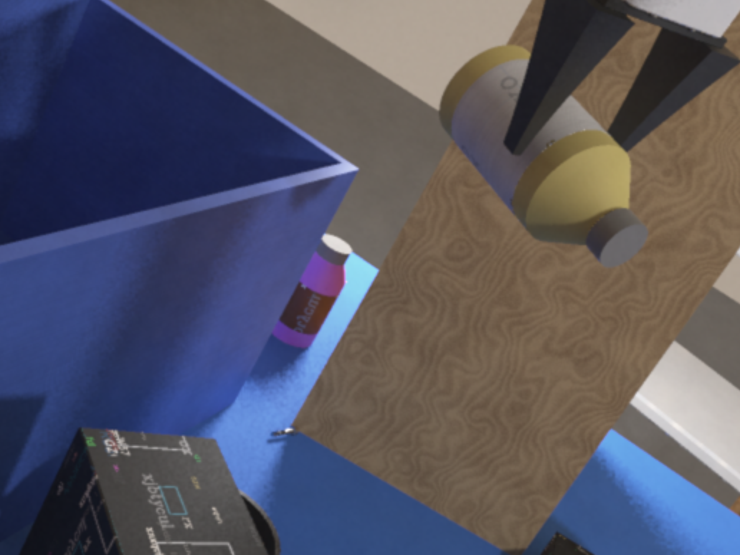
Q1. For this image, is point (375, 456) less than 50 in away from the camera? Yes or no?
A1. Yes.

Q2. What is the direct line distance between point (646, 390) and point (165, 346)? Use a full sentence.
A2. The distance from point (646, 390) to point (165, 346) is 59.1 in.

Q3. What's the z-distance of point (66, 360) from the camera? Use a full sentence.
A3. The distance from the camera to point (66, 360) comes out to 21.4 in.

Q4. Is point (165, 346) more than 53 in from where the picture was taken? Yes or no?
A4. No.

